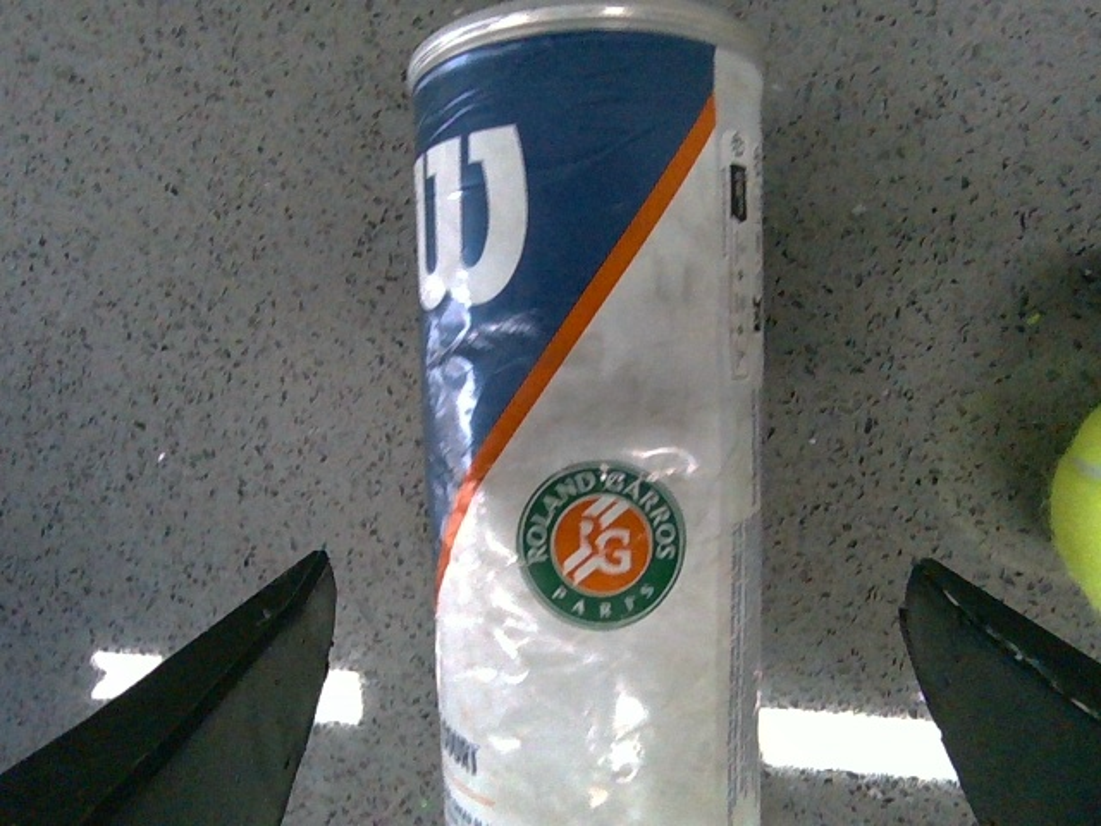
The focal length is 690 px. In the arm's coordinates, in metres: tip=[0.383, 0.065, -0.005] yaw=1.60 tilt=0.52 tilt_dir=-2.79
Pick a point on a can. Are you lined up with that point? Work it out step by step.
Can: pixel (587, 172)
Spot straight below the gripper: (614, 551)
Error right in the image ≈ -0.005 m
Error up in the image ≈ 0.061 m
Image right, in the arm's axes = (cos(yaw), sin(yaw)) = (cos(1.60), sin(1.60)) = (-0.029, 1.000)
Image up, in the arm's axes = (-sin(yaw), cos(yaw)) = (-1.000, -0.029)
Move = error right * image right + error up * image up = -0.005 * (-0.029, 1.000) + 0.061 * (-1.000, -0.029) = (-0.061, -0.007) m
New position = tip + move = (0.383, 0.065) + (-0.061, -0.007) = (0.322, 0.058) m
Distance to move = sqrt((-0.061)^2 + (-0.007)^2) = 0.061 m
Lined up (within 0.02 m)? 0.061 >= 0.02, so no
